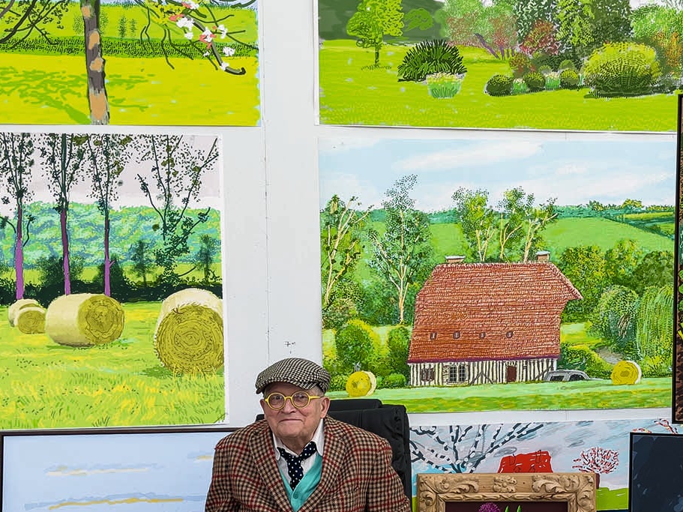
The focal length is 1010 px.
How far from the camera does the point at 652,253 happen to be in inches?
150

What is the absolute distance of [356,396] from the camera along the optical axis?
3815 millimetres

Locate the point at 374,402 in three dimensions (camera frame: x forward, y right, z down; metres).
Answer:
(3.31, 0.11, 0.48)

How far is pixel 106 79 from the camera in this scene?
3837 millimetres

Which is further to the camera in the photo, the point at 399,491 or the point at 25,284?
the point at 25,284

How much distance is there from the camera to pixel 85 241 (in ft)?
12.5

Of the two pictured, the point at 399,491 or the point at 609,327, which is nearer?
the point at 399,491

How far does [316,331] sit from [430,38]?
1.17m

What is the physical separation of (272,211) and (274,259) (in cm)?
18

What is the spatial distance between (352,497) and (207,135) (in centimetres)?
162

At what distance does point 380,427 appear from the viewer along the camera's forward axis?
3.25 m

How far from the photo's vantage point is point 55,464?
3.70m

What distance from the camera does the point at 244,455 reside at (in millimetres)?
2834

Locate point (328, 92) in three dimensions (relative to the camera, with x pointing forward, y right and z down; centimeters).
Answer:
(385, -4, -60)

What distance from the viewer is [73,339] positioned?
12.4ft

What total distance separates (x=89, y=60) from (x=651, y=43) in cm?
207

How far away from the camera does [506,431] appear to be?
3796mm

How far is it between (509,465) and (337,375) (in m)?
0.75

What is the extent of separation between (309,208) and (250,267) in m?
0.31

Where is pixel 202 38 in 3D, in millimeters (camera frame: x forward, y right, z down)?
(3844, -486, -774)
